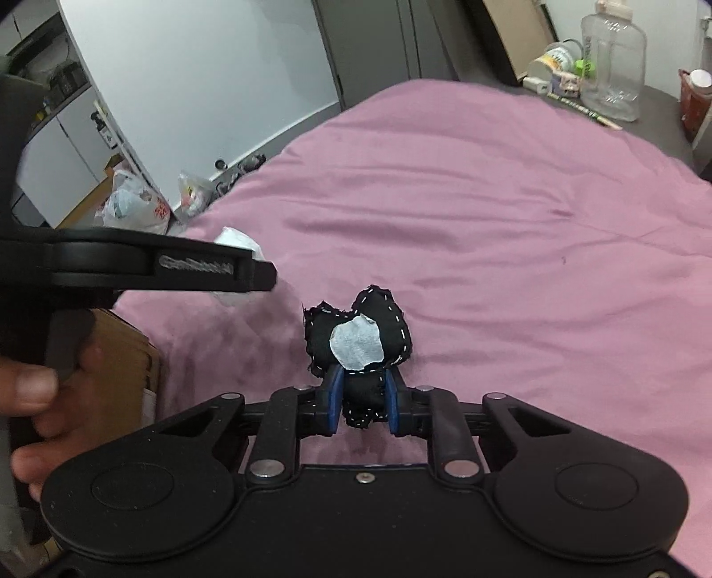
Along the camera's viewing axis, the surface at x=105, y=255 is 8.0 centimetres out.
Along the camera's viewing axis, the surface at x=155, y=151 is 95.9 centimetres out.
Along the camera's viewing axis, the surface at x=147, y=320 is 27.4 centimetres out.
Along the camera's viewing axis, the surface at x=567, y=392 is 16.1 centimetres out.
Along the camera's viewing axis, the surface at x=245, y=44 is 94.7 centimetres out.
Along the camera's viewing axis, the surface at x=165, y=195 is 107.8 centimetres out.
